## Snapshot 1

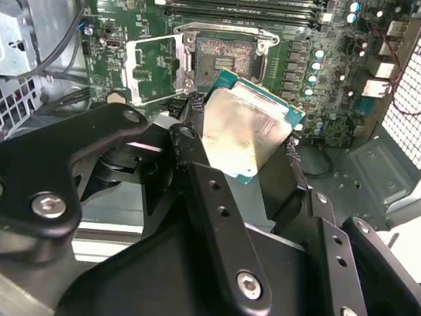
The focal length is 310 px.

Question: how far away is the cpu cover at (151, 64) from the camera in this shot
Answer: about 31.4 cm

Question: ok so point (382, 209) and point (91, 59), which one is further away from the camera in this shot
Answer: point (91, 59)

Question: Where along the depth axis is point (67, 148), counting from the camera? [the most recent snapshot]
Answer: about 7.7 cm

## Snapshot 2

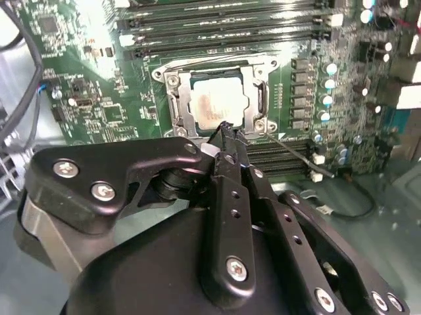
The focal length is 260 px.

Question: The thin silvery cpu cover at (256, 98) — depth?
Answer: about 21.7 cm

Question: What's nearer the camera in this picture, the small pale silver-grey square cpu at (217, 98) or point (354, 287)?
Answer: point (354, 287)

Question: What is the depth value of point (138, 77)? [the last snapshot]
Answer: about 21.3 cm

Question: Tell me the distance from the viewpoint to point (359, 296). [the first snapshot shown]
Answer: about 7.4 cm

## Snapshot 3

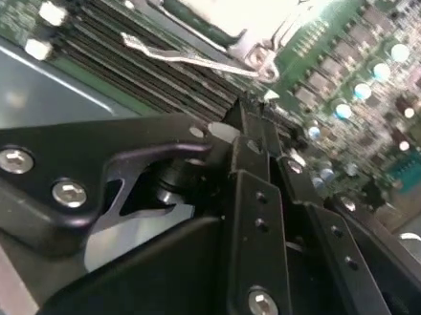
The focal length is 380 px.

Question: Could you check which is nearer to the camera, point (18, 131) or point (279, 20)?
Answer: point (18, 131)

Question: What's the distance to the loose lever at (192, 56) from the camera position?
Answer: about 19.9 cm

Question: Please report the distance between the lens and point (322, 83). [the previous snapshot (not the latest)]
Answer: about 21.6 cm

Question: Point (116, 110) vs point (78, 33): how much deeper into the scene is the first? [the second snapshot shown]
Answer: about 3.0 cm

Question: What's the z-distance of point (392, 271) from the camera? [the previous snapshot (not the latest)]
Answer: about 17.3 cm

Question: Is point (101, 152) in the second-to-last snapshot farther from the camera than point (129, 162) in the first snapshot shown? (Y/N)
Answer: N

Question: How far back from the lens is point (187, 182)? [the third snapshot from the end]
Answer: about 8.8 cm

